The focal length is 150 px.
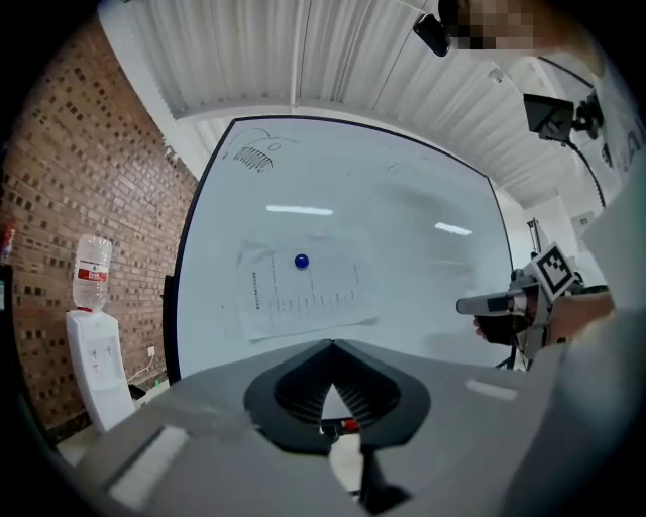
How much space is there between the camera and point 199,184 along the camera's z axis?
33.4 cm

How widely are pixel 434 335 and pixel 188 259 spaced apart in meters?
0.644

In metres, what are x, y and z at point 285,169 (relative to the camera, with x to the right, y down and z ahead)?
(-0.106, -0.242, 0.365)

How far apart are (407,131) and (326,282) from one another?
1748 millimetres

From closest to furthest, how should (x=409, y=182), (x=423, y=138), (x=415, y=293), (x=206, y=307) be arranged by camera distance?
(x=206, y=307), (x=415, y=293), (x=409, y=182), (x=423, y=138)

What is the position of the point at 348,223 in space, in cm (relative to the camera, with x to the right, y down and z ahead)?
(5.6, -8.5, 35.1)

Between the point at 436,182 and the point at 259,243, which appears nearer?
the point at 259,243

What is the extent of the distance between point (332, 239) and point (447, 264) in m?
0.334

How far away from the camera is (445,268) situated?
35.9cm

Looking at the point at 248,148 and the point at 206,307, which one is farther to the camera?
the point at 248,148

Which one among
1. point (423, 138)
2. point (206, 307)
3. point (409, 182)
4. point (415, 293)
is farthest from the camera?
point (423, 138)

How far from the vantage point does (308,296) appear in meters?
0.309

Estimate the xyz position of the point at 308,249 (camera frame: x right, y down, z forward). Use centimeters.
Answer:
(-3.6, -2.1, 32.9)

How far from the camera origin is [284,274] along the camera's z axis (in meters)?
0.313

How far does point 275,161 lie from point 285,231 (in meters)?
0.220

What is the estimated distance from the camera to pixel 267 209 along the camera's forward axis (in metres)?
0.338

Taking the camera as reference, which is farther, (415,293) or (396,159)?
(396,159)

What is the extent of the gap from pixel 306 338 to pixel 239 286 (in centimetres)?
17.9

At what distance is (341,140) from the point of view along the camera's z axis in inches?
16.03

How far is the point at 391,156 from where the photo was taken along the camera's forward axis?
0.417m

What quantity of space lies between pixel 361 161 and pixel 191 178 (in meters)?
2.375

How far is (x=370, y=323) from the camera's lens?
0.311 meters

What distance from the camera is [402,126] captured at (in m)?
1.124
